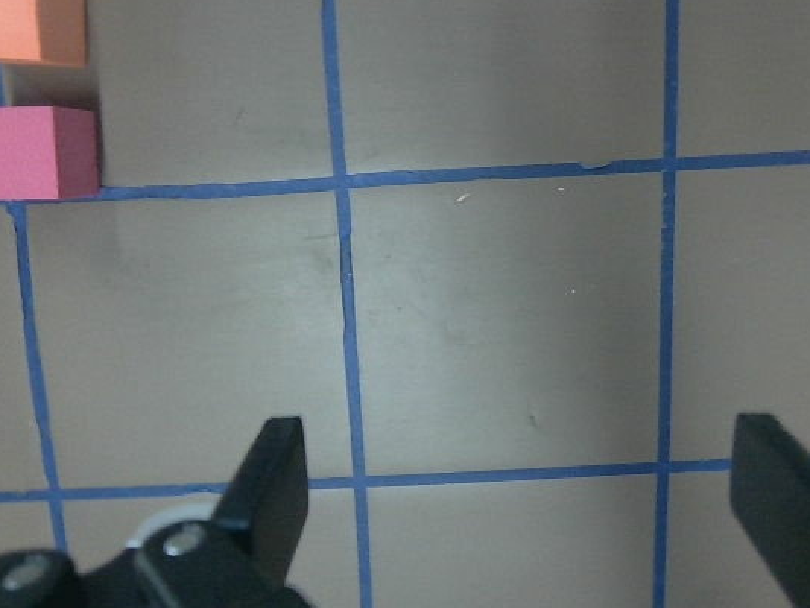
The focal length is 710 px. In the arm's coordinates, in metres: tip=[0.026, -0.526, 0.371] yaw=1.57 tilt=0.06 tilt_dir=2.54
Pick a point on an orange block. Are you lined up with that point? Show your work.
Orange block: at (26, 14)
Where the gripper would land: (477, 229)
Offset right in the image ≈ -0.276 m
Offset up in the image ≈ 0.148 m
Image right, in the arm's axes = (cos(yaw), sin(yaw)) = (cos(1.57), sin(1.57)) = (0.001, 1.000)
Image up, in the arm's axes = (-sin(yaw), cos(yaw)) = (-1.000, 0.001)
Move = offset right × image right + offset up × image up = -0.276 × (0.001, 1.000) + 0.148 × (-1.000, 0.001) = (-0.148, -0.276) m
Target = tip + move = (0.026, -0.526) + (-0.148, -0.276) = (-0.122, -0.802) m
Distance to move = √((-0.148)² + (-0.276)²) = 0.313 m
Lined up (within 0.02 m)? 0.313 ≥ 0.02, so no
